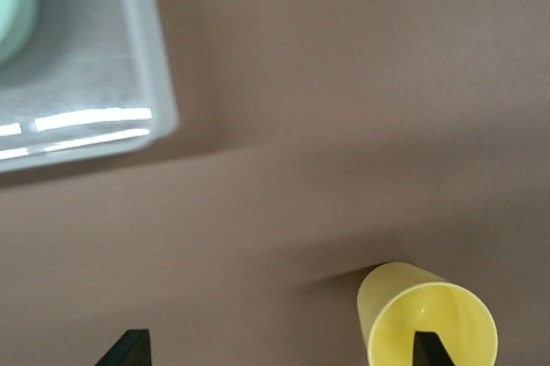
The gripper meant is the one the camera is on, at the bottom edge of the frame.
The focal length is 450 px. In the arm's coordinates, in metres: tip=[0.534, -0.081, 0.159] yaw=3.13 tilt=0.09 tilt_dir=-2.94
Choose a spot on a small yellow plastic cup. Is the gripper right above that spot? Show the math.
Small yellow plastic cup: at (440, 310)
Where the gripper would land: (277, 260)
Gap right in the picture ≈ 0.112 m
Gap up in the picture ≈ -0.034 m
Picture right, in the arm's axes = (cos(yaw), sin(yaw)) = (cos(3.13), sin(3.13)) = (-1.000, 0.012)
Picture up, in the arm's axes = (-sin(yaw), cos(yaw)) = (-0.012, -1.000)
Move = gap right × picture right + gap up × picture up = 0.112 × (-1.000, 0.012) + (-0.034) × (-0.012, -1.000) = (-0.112, 0.035) m
Target = tip + move = (0.534, -0.081) + (-0.112, 0.035) = (0.422, -0.046) m
Length of the move = √((-0.112)² + 0.035²) = 0.117 m
Lined up (within 0.02 m)? 0.117 ≥ 0.02, so no
